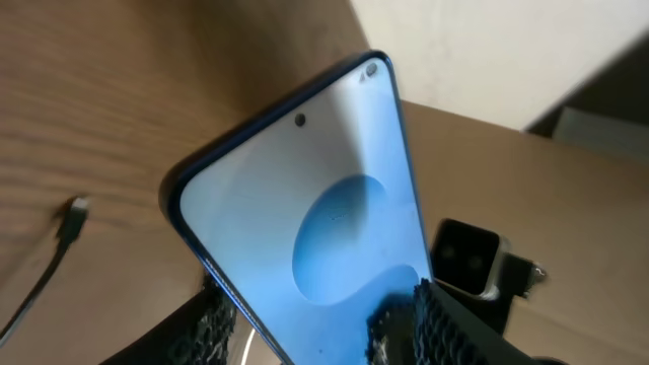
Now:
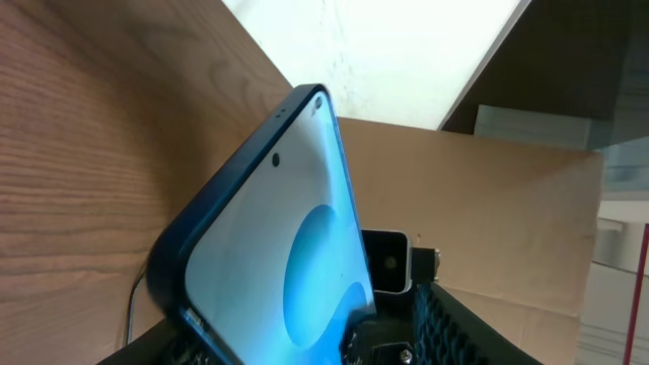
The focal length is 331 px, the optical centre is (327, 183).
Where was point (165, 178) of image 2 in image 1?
hidden
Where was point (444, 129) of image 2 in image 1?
[530, 130]
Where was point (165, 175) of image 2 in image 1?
hidden
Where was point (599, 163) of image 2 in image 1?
out of view
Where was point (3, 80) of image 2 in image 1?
[150, 12]
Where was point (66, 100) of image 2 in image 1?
[192, 41]
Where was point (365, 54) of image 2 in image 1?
[470, 35]
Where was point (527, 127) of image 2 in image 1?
[632, 141]
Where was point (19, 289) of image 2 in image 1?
[130, 215]
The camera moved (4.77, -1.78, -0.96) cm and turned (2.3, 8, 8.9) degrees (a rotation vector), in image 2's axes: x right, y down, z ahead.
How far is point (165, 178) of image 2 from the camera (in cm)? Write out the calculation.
In image 1: hidden, so can't triangulate
Estimated depth ≈ 39.6 cm
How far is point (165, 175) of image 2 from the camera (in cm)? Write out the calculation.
In image 1: hidden, so can't triangulate
Estimated depth ≈ 39.5 cm
